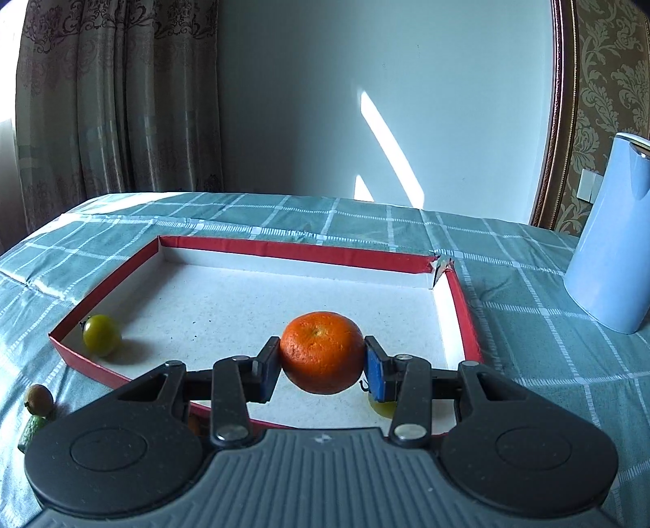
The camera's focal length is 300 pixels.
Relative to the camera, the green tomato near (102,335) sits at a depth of 0.187m.
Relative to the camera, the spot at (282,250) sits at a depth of 0.306m.
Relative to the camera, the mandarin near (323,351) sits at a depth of 0.118m.
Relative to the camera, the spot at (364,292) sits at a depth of 0.290m.
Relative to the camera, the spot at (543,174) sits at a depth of 0.641m.
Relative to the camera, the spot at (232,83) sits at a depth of 1.017m.
